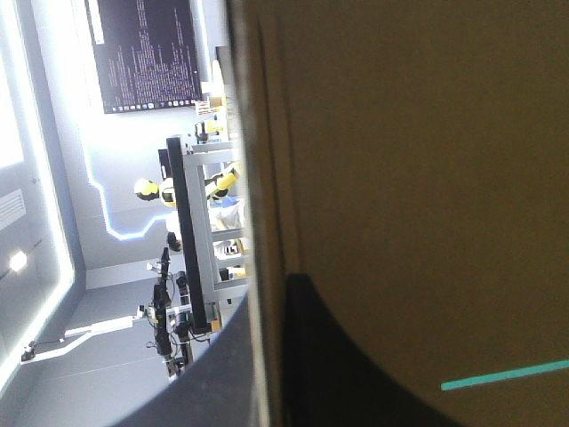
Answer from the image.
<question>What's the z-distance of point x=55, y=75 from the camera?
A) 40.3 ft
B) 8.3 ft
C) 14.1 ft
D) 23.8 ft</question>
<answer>C</answer>
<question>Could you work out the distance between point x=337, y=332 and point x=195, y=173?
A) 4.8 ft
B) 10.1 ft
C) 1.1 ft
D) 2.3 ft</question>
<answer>A</answer>
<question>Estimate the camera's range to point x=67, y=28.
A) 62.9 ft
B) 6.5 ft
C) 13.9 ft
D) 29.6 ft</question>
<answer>C</answer>
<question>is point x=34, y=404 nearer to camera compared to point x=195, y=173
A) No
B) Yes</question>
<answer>A</answer>
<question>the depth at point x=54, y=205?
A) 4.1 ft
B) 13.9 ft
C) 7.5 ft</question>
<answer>B</answer>
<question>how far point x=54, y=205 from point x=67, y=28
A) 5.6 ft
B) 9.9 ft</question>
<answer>A</answer>
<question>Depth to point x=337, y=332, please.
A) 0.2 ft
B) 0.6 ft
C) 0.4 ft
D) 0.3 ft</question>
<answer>D</answer>
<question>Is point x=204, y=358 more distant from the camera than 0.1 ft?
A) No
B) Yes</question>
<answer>B</answer>
